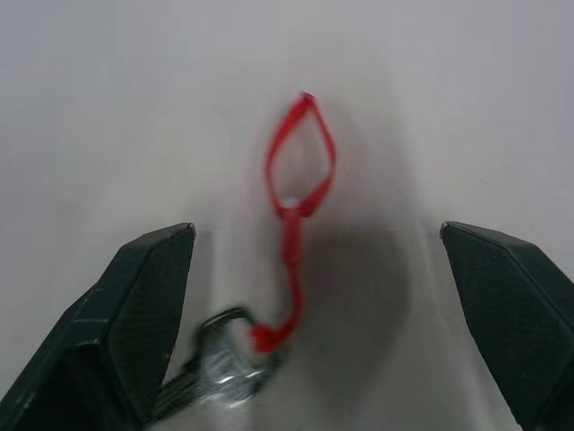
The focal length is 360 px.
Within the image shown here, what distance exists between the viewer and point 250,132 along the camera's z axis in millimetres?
131

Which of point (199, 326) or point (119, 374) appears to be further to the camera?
point (199, 326)

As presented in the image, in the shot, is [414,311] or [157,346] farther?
[414,311]

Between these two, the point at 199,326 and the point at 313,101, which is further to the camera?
the point at 313,101

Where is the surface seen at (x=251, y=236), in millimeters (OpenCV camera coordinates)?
(-11, 7, 113)

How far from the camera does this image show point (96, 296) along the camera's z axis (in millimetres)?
63

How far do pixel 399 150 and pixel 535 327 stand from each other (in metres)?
0.08

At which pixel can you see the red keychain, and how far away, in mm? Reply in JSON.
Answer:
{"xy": [298, 171], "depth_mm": 123}

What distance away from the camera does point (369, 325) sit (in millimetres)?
100

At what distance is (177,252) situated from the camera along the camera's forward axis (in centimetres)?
8.7

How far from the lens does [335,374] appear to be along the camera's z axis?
9.5cm

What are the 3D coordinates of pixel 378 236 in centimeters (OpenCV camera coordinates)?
(2.9, 0.7, 11.3)

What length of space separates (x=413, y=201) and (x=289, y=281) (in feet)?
0.16

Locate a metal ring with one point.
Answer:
(229, 364)

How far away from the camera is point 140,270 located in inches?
2.68

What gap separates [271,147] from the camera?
128mm

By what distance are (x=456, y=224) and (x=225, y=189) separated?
72 mm

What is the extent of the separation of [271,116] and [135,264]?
3.28 inches

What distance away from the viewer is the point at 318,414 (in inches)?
3.58
